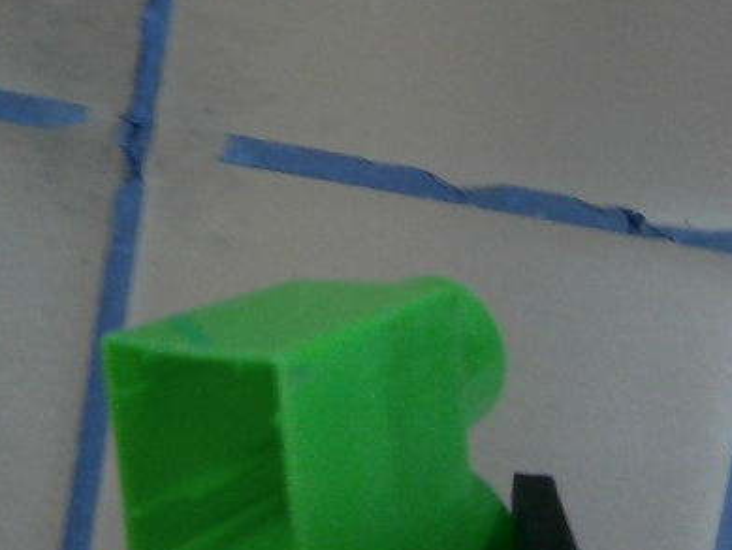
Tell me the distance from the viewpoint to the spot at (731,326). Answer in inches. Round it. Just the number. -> 13
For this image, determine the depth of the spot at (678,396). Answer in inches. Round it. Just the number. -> 13
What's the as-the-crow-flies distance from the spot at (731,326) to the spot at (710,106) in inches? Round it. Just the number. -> 3
